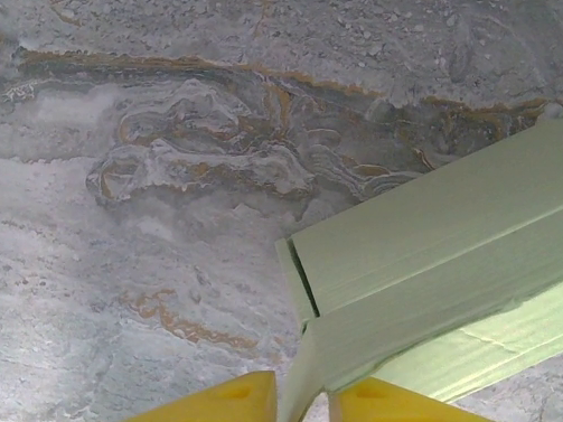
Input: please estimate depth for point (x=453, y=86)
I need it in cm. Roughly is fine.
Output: 21 centimetres
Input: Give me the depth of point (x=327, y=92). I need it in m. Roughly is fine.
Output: 0.21 metres
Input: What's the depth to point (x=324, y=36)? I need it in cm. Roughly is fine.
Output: 20 centimetres
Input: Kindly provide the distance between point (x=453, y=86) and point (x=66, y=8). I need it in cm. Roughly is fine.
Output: 18 centimetres
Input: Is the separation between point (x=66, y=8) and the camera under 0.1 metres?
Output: no
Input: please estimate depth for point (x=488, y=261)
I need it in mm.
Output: 100 millimetres
